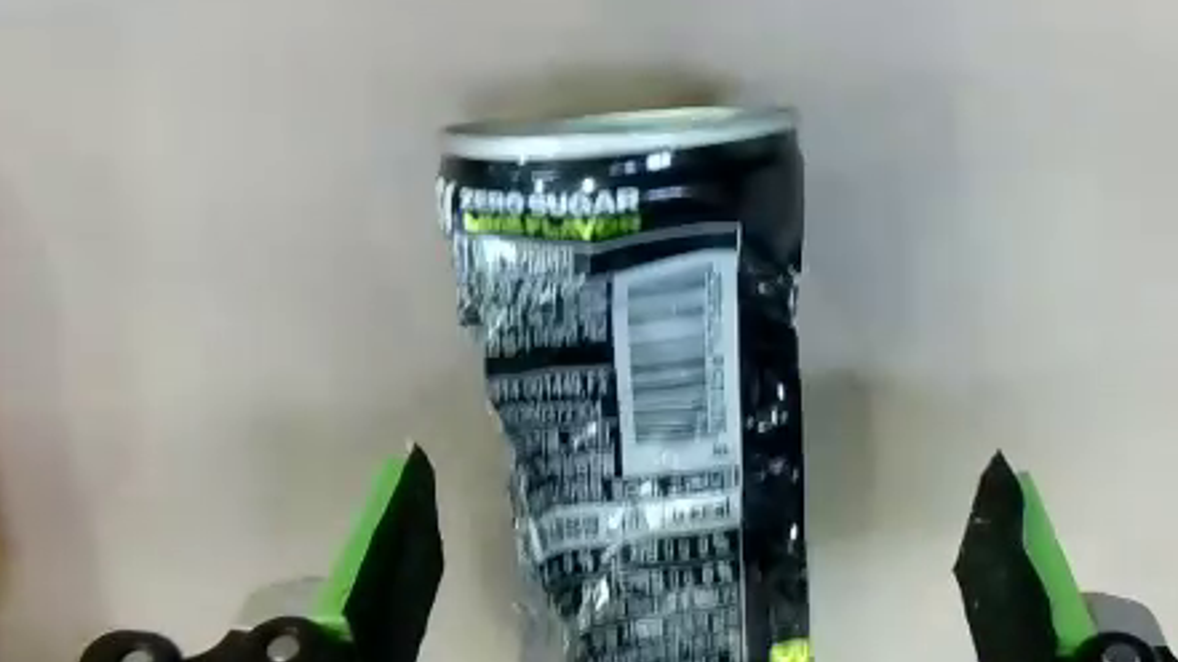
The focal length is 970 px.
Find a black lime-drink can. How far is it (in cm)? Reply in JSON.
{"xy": [623, 246], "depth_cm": 11.4}
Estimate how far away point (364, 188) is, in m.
0.158
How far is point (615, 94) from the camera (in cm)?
15.9
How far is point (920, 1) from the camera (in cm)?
16.0
